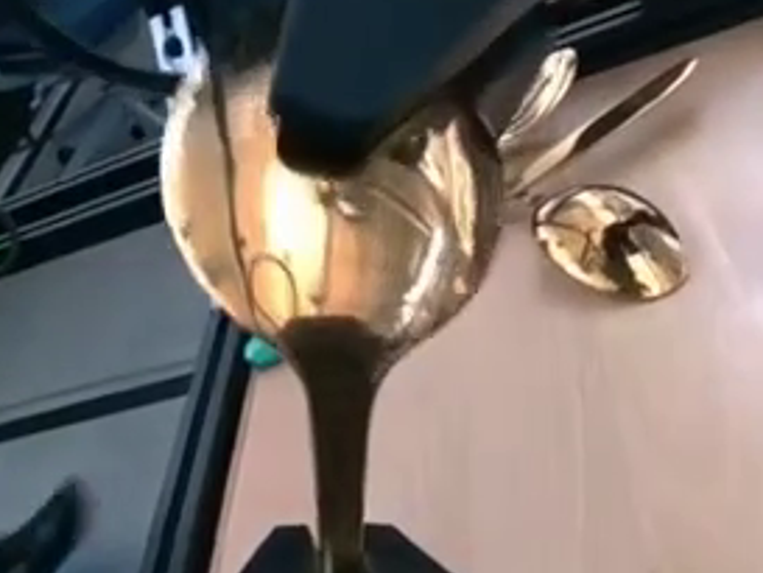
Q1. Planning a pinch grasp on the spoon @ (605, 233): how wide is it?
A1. 40mm or so.

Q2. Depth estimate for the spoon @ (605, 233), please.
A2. The camera is 344mm from the spoon @ (605, 233).

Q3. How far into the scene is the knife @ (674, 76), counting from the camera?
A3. Its depth is about 397mm.

